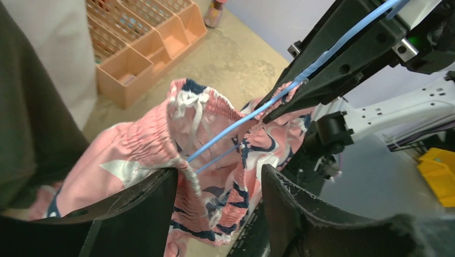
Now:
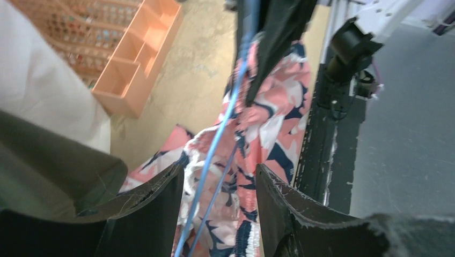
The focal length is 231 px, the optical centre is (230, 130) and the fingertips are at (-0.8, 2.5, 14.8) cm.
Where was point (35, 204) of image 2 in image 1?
[11, 158]
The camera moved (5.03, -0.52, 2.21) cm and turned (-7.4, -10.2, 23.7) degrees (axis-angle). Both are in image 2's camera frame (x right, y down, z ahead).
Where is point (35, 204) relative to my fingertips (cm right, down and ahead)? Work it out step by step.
Same point in image 1: (11, 158)
Lens distortion: small
Without the rotation = (11, 158) rotated by (7.4, 10.2, -23.7) degrees = (100, 192)
Parallax in x = 100 - 35 = 65 px
Pixels from centre = 100 - 230 = -130 px
Depth = (focal length * move right - pixels from centre * move ahead) / parallax = (231 * 5.03 - (-130) * 2.21) / 65 = (1161.93 - (-287.3)) / 65 = 1449.23 / 65 = 22.3 cm
Right of the camera ≈ -19.1 cm
Down from the camera ≈ 7.2 cm
Offset = (right, down, depth) - fingertips = (-19.1, 7.2, 22.3) - (-0.8, 2.5, 14.8) = (-18.3, 4.7, 7.5) cm
Between the fingers? no
